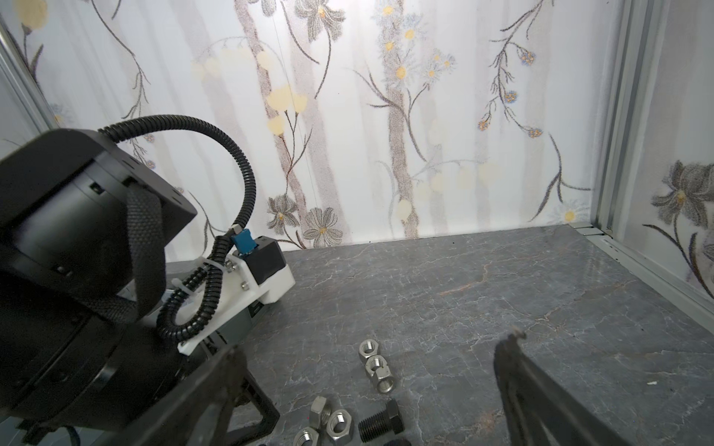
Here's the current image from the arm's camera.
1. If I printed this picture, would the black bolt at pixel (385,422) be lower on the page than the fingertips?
Yes
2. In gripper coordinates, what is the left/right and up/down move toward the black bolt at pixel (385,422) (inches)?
Right by 0.8 inches, then down by 6.9 inches
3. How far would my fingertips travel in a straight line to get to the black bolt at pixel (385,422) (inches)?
~7.4 inches
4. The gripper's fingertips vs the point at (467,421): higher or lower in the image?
Higher
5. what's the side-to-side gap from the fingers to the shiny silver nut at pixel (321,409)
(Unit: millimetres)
Left by 43 millimetres
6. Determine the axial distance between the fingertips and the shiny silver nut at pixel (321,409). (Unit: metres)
~0.080 metres
